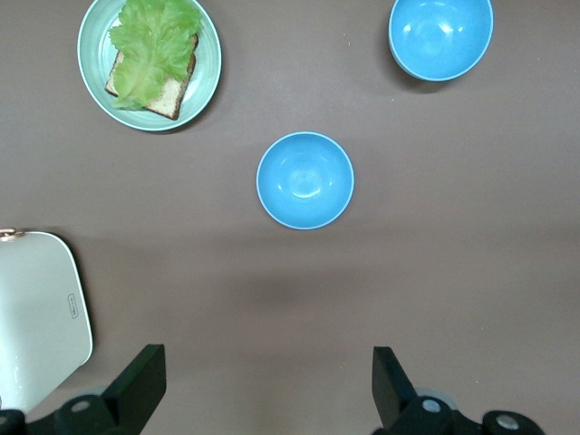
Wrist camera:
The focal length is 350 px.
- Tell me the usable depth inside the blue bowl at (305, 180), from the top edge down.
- 3.2 cm
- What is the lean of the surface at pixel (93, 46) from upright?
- 60 deg
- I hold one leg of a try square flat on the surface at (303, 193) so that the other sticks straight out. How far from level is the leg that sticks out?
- 88 deg
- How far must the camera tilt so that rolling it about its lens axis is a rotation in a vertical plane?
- 81 deg
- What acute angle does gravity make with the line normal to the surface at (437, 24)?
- 7 deg
